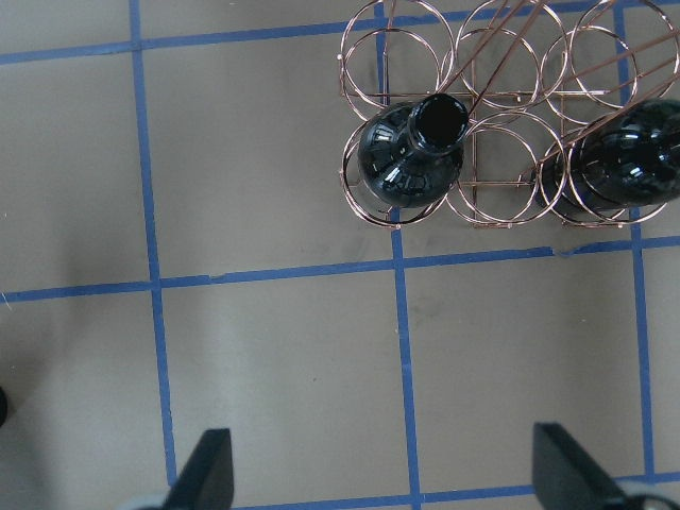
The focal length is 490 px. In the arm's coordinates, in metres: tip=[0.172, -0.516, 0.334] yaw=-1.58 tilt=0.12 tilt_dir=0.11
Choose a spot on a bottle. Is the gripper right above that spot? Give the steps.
Bottle: pixel (402, 177)
Where the gripper would land: (361, 323)
Error right in the picture ≈ 0.025 m
Error up in the picture ≈ 0.112 m
Picture right, in the arm's axes = (cos(yaw), sin(yaw)) = (cos(-1.58), sin(-1.58)) = (-0.009, -1.000)
Picture up, in the arm's axes = (-sin(yaw), cos(yaw)) = (1.000, -0.009)
Move = error right × picture right + error up × picture up = 0.025 × (-0.009, -1.000) + 0.112 × (1.000, -0.009) = (0.112, -0.026) m
New position = tip + move = (0.172, -0.516) + (0.112, -0.026) = (0.284, -0.542) m
Distance to move = √(0.112² + (-0.026)²) = 0.115 m
Lined up (within 0.02 m)? 0.115 ≥ 0.02, so no
